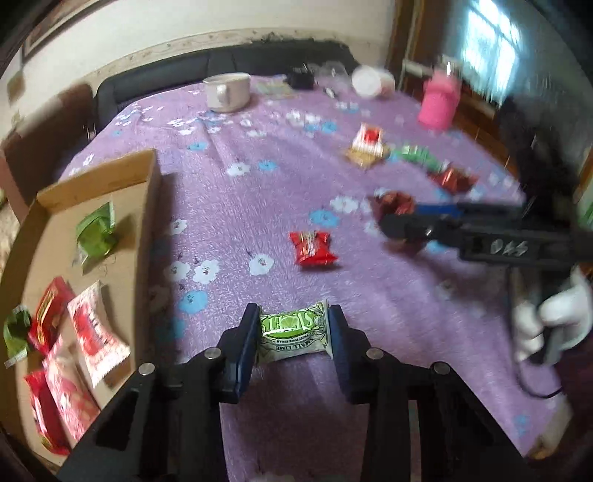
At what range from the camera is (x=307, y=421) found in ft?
0.328

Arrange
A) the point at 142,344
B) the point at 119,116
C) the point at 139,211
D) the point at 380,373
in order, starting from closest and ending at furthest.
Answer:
1. the point at 380,373
2. the point at 142,344
3. the point at 139,211
4. the point at 119,116

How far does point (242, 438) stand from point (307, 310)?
0.273ft

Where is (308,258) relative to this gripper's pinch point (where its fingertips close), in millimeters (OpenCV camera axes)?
(10, -30, 23)

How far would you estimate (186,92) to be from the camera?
441mm

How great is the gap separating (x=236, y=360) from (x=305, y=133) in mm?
295

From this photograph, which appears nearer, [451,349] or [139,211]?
[451,349]

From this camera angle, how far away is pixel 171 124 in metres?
0.311

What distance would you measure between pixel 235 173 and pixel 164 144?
0.149 metres

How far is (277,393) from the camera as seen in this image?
10.9cm

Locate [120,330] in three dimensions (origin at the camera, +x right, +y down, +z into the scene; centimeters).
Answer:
(-11.7, 5.4, 11.4)

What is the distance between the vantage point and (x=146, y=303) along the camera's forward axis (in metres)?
0.123

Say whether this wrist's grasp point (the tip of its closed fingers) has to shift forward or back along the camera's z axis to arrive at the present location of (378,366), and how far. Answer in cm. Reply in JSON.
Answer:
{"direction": "back", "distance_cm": 6.1}

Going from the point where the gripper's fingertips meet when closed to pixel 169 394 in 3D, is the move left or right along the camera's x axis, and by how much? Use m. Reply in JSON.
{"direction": "left", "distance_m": 0.044}

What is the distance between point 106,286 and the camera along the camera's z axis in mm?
131

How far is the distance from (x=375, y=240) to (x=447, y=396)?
0.145 m

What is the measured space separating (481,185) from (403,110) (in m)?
0.294

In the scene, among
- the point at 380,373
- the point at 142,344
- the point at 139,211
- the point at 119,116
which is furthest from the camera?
the point at 119,116

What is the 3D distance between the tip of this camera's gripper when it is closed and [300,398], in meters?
0.052

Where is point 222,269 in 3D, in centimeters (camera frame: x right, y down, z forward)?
(-5.0, 1.3, 15.7)

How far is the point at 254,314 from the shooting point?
0.358 ft

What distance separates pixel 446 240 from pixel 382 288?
5.9cm

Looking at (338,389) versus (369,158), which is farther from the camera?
(369,158)

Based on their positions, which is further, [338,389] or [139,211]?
[139,211]

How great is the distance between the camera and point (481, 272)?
6.63 inches

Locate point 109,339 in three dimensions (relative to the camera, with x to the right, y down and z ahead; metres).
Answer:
(-0.118, 0.056, 0.102)

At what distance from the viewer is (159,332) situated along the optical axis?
0.123 m
